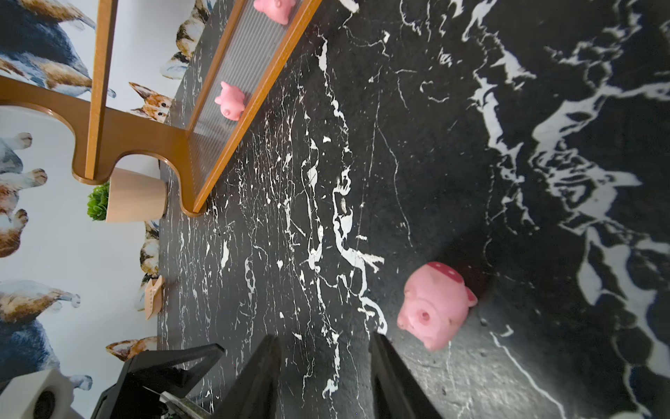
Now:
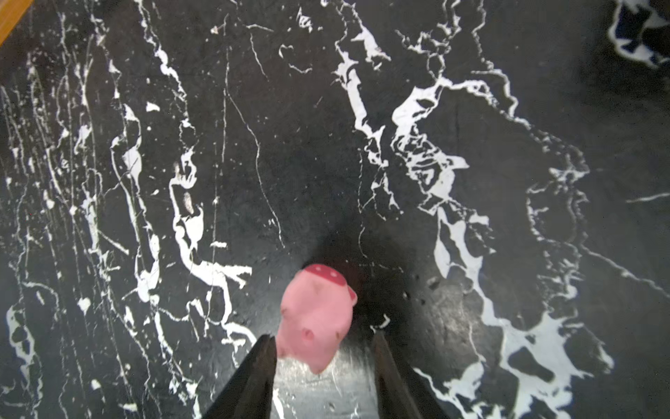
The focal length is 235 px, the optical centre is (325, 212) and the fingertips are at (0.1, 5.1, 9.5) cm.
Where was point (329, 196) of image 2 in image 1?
[457, 207]
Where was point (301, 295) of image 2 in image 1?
[421, 283]
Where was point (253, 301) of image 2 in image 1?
[383, 284]
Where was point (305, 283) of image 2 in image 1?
[424, 274]
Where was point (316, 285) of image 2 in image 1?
[434, 276]
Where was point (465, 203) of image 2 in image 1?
[631, 225]
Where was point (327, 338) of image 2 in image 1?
[441, 322]
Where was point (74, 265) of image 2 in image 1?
[277, 239]
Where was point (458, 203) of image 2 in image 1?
[620, 225]
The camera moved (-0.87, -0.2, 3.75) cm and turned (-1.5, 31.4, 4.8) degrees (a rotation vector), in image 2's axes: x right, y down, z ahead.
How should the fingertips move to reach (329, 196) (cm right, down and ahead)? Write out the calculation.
In image 1: (457, 207)
Lens distortion: small
With the camera's turn undone = (457, 207) rotated by (1.5, -31.4, -4.8) degrees = (316, 197)
Parallax in x = 316 - 329 = -13 px
Pixels from centre = 316 - 325 = -9 px
Depth = (focal length · move right - pixels from centre · move ahead) / parallax = (235 · (-0.87) - (-9) · 3.75) / (-13) = (-204.45 - (-33.75)) / (-13) = -170.7 / (-13) = 13.1 cm
Right of the camera = (x - centre x) · depth / focal length = (329 - 325) · 13.1 / 235 = 0.2 cm
Down from the camera = (y - centre y) · depth / focal length = (196 - 212) · 13.1 / 235 = -0.9 cm
Offset = (right, down, depth) - fingertips = (0.2, -0.9, 13.1) - (0.1, 5.1, 9.5) = (0.1, -6.0, 3.6) cm
Would the fingertips close on that exact spot? no
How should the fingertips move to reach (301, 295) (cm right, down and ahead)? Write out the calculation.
In image 1: (421, 283)
Lens distortion: small
With the camera's turn undone = (421, 283) rotated by (1.5, -31.4, -4.8) degrees = (292, 269)
Parallax in y = 269 - 295 = -26 px
Pixels from centre = 269 - 212 = 57 px
Depth = (focal length · move down - pixels from centre · move ahead) / parallax = (235 · (-0.2) - 57 · 3.75) / (-26) = (-47 - 213.75) / (-26) = -260.75 / (-26) = 10.0 cm
Right of the camera ≈ -1.0 cm
Down from the camera ≈ 3.3 cm
Offset = (right, down, depth) - fingertips = (-1.0, 3.3, 10.0) - (0.1, 5.1, 9.5) = (-1.1, -1.8, 0.5) cm
Would the fingertips close on that exact spot? maybe
